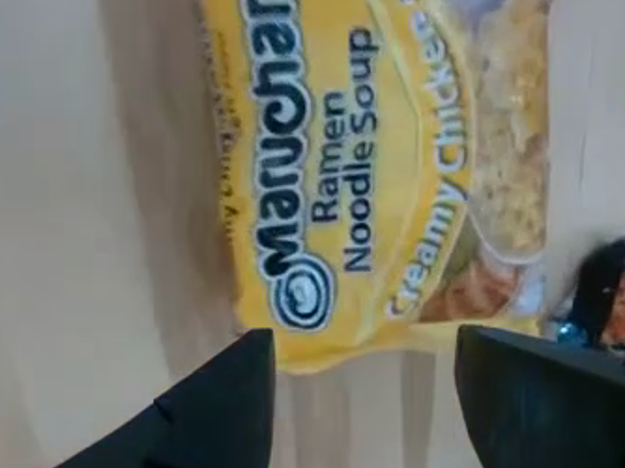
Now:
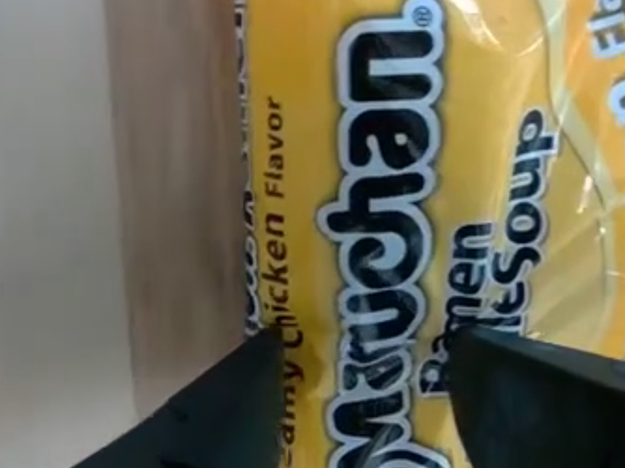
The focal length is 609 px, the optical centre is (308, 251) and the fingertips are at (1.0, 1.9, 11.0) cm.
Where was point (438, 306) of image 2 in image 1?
[315, 147]
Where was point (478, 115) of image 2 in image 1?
[320, 25]
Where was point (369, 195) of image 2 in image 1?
[268, 73]
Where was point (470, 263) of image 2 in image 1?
[335, 119]
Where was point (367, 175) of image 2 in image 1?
[266, 61]
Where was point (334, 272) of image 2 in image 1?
[255, 124]
